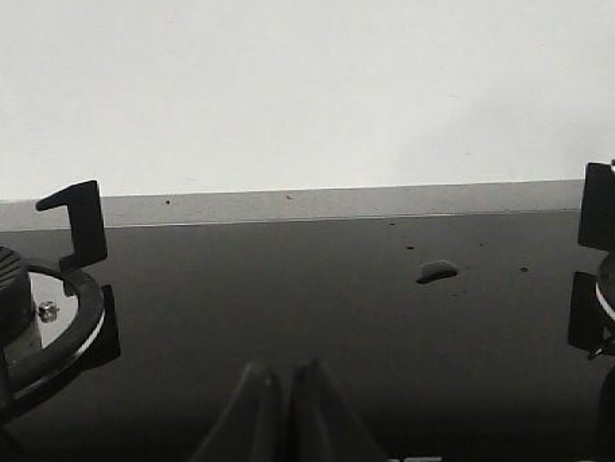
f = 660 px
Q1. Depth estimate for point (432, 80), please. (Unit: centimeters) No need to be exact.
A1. 55 cm

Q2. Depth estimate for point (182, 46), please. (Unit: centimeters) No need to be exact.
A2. 53 cm

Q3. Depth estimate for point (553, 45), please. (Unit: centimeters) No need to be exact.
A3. 54 cm

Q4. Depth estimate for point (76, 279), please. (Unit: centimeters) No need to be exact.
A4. 38 cm

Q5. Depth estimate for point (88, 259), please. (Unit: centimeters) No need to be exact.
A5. 40 cm

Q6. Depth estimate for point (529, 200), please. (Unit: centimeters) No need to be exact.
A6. 53 cm

